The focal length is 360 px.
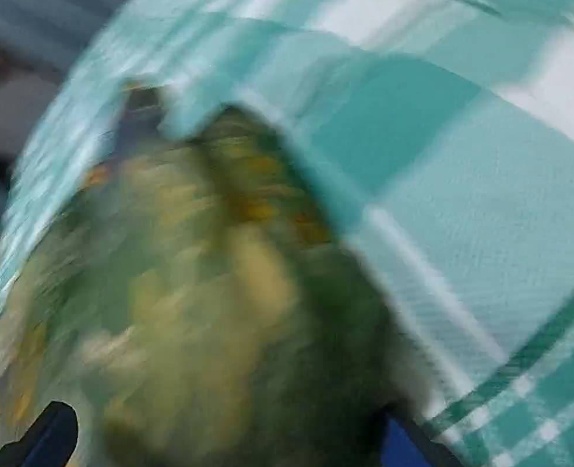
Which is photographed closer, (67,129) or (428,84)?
(428,84)

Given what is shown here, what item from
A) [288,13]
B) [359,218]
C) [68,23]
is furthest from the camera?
[68,23]

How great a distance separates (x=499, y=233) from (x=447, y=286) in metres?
0.02

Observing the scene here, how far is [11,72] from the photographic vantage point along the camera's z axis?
2.71m

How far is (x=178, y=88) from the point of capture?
32.2 centimetres

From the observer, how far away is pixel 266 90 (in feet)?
0.70

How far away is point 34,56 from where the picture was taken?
1.73 meters

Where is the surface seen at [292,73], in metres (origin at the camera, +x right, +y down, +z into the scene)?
(0.007, -0.098, 0.205)

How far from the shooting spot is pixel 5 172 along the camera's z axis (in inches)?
97.76

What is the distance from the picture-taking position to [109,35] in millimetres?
1059

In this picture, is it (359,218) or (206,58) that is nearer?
(359,218)

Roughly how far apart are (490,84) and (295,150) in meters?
0.10

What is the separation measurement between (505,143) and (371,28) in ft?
0.40

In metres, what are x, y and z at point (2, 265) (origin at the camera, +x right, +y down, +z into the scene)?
(-0.676, 0.049, 0.659)

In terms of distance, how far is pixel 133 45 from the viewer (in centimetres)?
63.0

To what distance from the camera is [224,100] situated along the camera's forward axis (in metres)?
0.24

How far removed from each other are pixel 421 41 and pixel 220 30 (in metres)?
0.25

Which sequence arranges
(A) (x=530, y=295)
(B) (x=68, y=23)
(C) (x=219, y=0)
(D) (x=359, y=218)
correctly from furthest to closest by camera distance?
(B) (x=68, y=23) > (C) (x=219, y=0) > (D) (x=359, y=218) > (A) (x=530, y=295)

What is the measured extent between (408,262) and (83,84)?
109.3cm

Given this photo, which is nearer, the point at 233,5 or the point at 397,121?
the point at 397,121

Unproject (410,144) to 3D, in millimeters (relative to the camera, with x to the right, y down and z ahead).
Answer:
(47, -35, 127)

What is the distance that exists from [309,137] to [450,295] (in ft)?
0.34

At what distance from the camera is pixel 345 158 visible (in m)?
0.15
